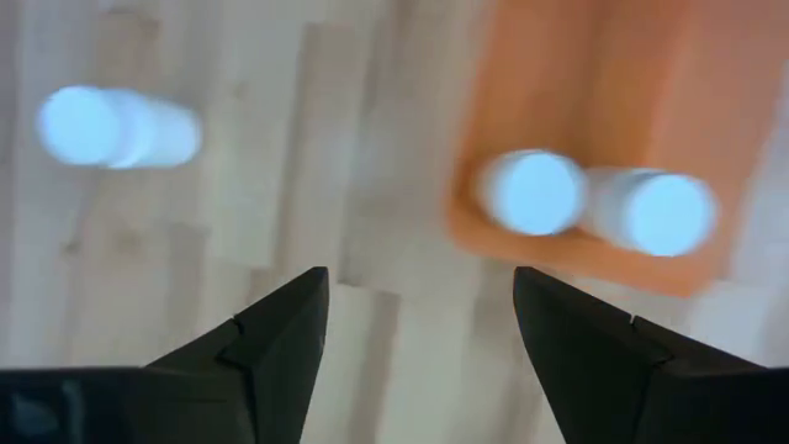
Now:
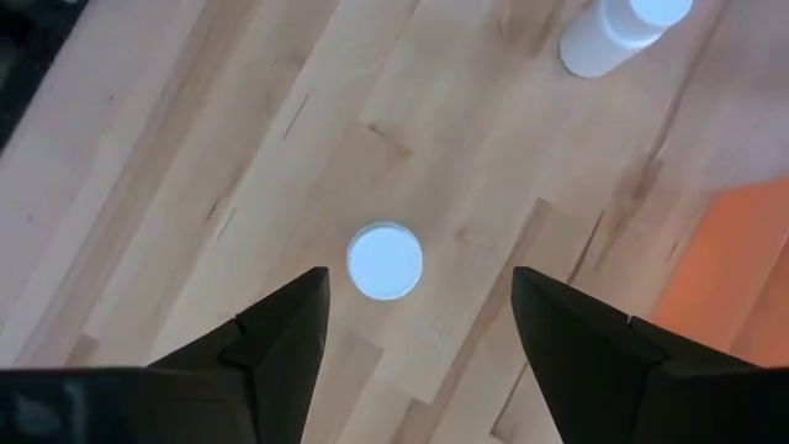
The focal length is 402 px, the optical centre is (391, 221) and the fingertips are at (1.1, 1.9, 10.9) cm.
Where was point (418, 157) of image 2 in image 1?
[169, 26]
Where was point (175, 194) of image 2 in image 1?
out of view
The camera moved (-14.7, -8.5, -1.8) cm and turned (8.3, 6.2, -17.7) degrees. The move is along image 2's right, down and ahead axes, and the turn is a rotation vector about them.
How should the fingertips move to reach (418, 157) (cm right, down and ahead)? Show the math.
Match in image 1: (169, 26)
Lens distortion: small
Without the rotation = (169, 26) rotated by (-8.3, -6.2, 17.7) degrees = (190, 22)
Shift in x = 190 - 418 = -228 px
Pixels from centre = 190 - 391 = -201 px
Depth = (focal length · move right - pixels from centre · move ahead) / shift = (402 · (-14.7) - (-201) · (-1.8)) / (-228) = (-5909.4 - 361.8) / (-228) = -6271.2 / (-228) = 27.5 cm
Right of the camera = (x - centre x) · depth / focal length = (418 - 391) · 27.5 / 402 = 1.8 cm
Down from the camera = (y - centre y) · depth / focal length = (157 - 221) · 27.5 / 402 = -4.4 cm
Offset = (right, down, depth) - fingertips = (1.8, -4.4, 27.5) - (1.1, 1.9, 10.9) = (0.7, -6.3, 16.6) cm
Between the fingers? no
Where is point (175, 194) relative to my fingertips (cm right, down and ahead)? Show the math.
Match in image 1: out of view, so can't triangulate
Depth ≈ 26.7 cm
Right of the camera = (x - centre x) · depth / focal length = (175 - 391) · 26.7 / 402 = -14.3 cm
Down from the camera = (y - centre y) · depth / focal length = (194 - 221) · 26.7 / 402 = -1.8 cm
Offset = (right, down, depth) - fingertips = (-14.3, -1.8, 26.7) - (1.1, 1.9, 10.9) = (-15.4, -3.7, 15.8) cm
Between the fingers? no
